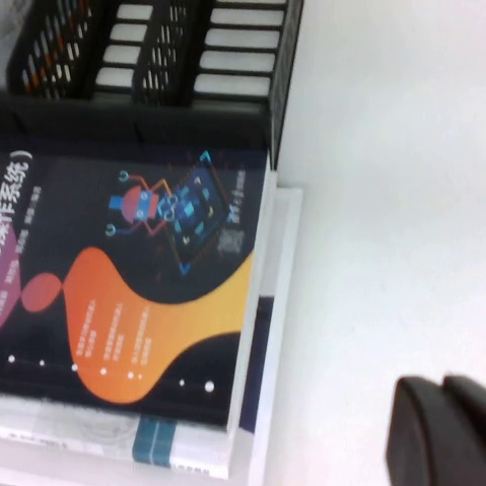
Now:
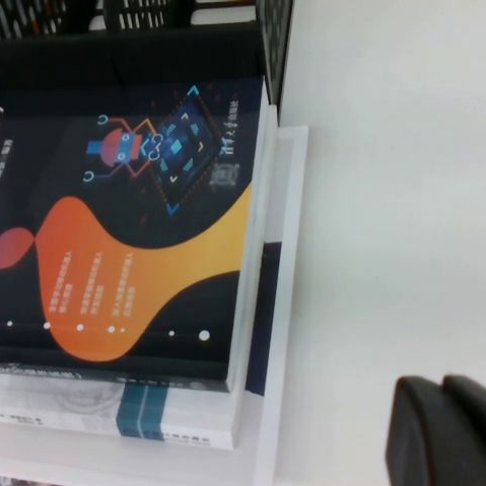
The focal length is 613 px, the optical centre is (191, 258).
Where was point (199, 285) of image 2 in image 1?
[206, 341]
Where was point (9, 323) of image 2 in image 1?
[41, 362]
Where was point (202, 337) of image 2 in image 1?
[207, 388]
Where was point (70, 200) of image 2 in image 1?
[94, 251]
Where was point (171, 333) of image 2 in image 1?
[182, 382]
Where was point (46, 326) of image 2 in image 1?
[73, 368]
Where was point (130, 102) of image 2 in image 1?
[148, 162]
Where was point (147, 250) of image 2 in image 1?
[162, 305]
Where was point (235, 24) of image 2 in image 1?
[248, 110]
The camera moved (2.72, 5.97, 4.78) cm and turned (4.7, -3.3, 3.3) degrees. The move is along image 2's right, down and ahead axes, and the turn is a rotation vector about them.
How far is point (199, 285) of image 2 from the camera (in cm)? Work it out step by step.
In image 1: (206, 341)
Lens distortion: small
Without the rotation = (206, 341) rotated by (-4.7, 3.3, -3.3) degrees = (248, 391)
Parallax in y = 391 - 285 = 106 px
Pixels from centre = 391 - 258 = 133 px
Depth = (focal length × move down - pixels from centre × move ahead) / parallax = (613 × 5.97 - 133 × 4.78) / 106 = (3659.61 - 635.74) / 106 = 3023.87 / 106 = 28.5 cm
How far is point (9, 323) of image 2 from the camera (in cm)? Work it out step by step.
In image 1: (41, 362)
Lens distortion: small
Without the rotation = (41, 362) rotated by (-4.7, 3.3, -3.3) degrees = (83, 421)
Parallax in y = 421 - 323 = 98 px
Pixels from centre = 421 - 258 = 163 px
Depth = (focal length × move down - pixels from centre × move ahead) / parallax = (613 × 5.97 - 163 × 4.78) / 98 = (3659.61 - 779.14) / 98 = 2880.47 / 98 = 29.4 cm
